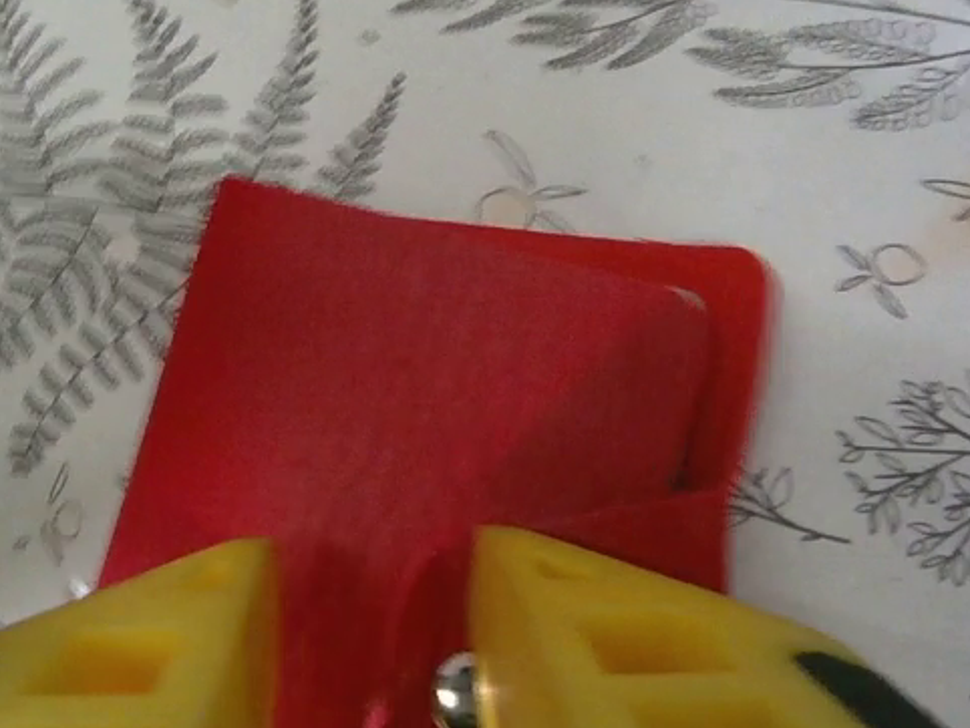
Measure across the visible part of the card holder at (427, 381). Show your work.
Actual size: about 8.4 cm
Edge pixels: (137, 453), (727, 533)
Size in the image = sqrt((727 - 137)^2 + (533 - 453)^2) = 595 px
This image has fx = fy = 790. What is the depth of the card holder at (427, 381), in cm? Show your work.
Depth = focal length * actual size / size in the image = 790 * 8.4 / 595 = 11.2 cm
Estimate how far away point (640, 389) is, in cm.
9.8
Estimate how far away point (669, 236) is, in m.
0.112
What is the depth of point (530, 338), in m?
0.102
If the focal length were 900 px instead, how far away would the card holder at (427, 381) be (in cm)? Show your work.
Depth = focal length * actual size / size in the image = 900 * 8.4 / 595 = 12.7 cm
